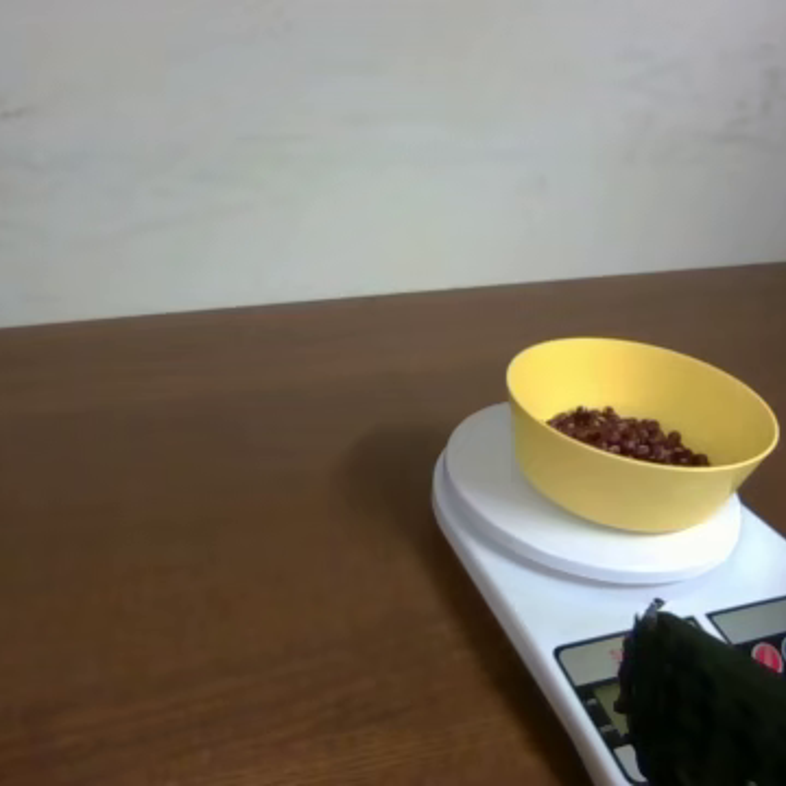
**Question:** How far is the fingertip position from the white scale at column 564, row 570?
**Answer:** 24.7 cm.

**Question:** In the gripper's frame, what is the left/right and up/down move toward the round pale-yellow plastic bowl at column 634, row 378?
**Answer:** 17.8 cm right, then 8.9 cm down.

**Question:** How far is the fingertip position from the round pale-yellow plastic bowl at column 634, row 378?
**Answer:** 34.2 cm.

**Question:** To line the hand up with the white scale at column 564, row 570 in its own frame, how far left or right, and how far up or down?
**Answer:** 11.3 cm right, then 13.4 cm down.

